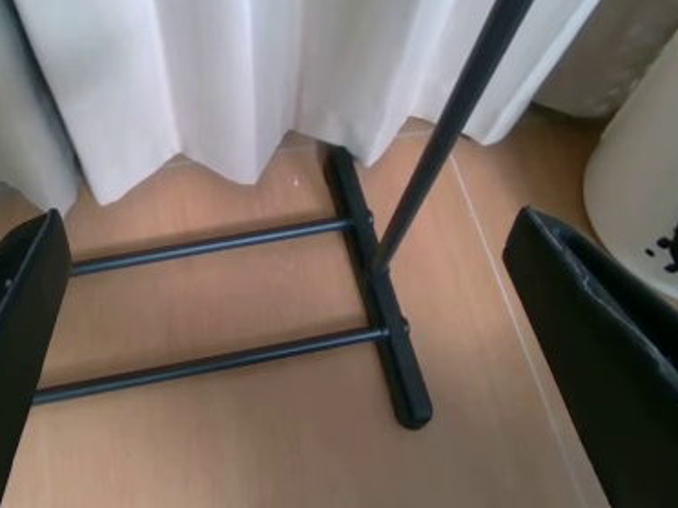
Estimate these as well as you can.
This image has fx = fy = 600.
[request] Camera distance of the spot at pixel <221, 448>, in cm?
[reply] 71.1 cm
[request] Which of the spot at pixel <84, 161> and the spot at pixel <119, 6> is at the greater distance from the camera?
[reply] The spot at pixel <84, 161>
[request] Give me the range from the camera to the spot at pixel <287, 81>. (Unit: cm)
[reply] 75.9 cm
